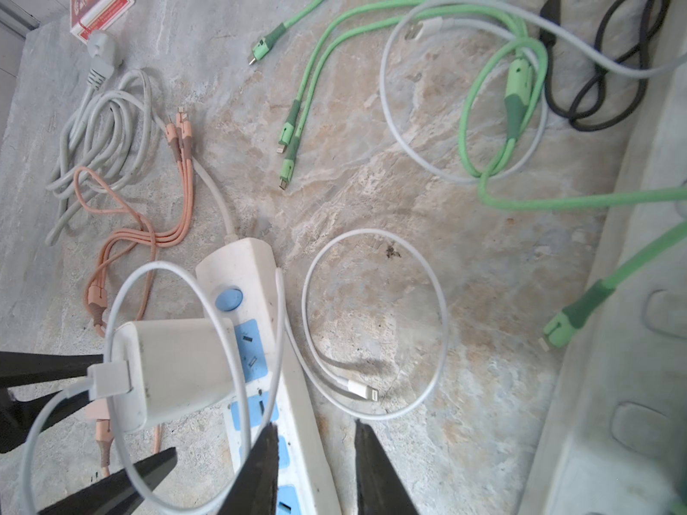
**Camera-to-pixel (650, 490) range?
(A) 37 mm
(B) 194 mm
(C) 64 mm
(D) 111 mm**
(D) 111 mm

**What depth would a depth sensor at the camera report for pixel (591, 304)?
(A) 333 mm
(B) 112 mm
(C) 573 mm
(D) 193 mm**
(B) 112 mm

**Looking at this photo, what's the depth of pixel (418, 326)?
(A) 175 mm
(B) 295 mm**
(A) 175 mm

**Distance from camera: which is greater, pixel (234, 183) or pixel (555, 146)?
(A) pixel (234, 183)
(B) pixel (555, 146)**
(A) pixel (234, 183)

